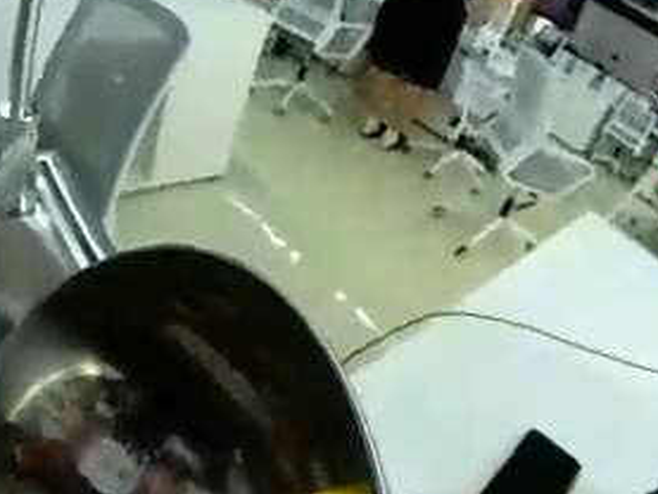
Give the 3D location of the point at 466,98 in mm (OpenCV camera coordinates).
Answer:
(791, -877, 2783)

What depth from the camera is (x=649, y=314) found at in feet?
2.629

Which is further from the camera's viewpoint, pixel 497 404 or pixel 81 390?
pixel 497 404

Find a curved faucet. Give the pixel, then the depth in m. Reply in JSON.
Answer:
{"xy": [29, 22], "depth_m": 0.363}

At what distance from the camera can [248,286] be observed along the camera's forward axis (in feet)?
0.501

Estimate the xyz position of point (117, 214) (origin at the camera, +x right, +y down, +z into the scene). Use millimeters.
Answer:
(-785, -115, 1742)

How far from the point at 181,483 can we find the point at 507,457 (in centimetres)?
37.9

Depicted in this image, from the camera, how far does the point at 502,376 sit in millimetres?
549

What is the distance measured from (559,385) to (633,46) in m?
4.574

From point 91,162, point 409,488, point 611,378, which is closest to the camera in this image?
point 409,488

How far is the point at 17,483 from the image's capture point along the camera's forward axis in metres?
0.169

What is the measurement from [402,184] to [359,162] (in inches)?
10.65

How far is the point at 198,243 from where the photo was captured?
1.781 m

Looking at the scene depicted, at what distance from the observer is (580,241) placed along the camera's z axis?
967 mm

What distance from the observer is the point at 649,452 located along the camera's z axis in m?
0.502

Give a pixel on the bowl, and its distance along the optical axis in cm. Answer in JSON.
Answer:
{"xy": [138, 457], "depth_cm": 18.4}

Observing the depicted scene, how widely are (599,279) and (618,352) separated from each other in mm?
220

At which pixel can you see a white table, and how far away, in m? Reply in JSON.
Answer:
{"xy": [623, 400], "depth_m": 0.571}

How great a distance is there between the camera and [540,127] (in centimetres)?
199.8

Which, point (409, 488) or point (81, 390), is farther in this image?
point (409, 488)
